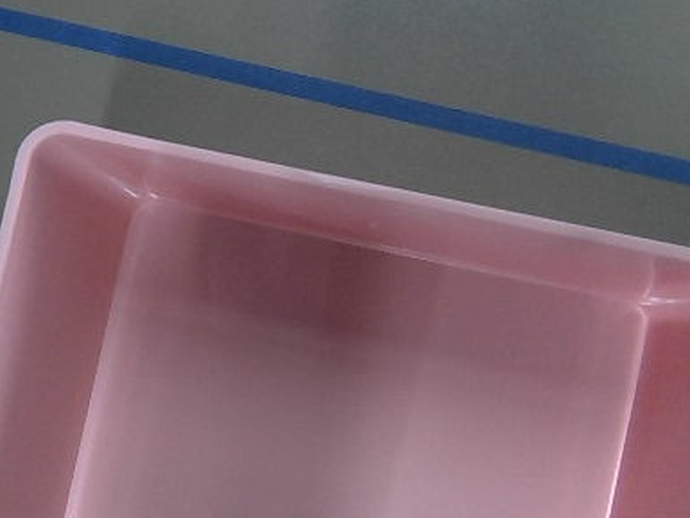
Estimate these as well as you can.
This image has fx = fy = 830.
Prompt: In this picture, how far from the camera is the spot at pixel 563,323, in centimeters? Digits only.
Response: 35.1

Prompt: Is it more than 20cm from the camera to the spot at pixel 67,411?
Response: Yep.

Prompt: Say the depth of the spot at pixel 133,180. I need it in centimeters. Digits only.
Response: 31.8

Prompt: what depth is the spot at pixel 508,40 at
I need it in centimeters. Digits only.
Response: 36.1

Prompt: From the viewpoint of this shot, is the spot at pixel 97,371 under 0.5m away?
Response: Yep.

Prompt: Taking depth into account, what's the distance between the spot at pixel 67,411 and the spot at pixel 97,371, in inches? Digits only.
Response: 1.1

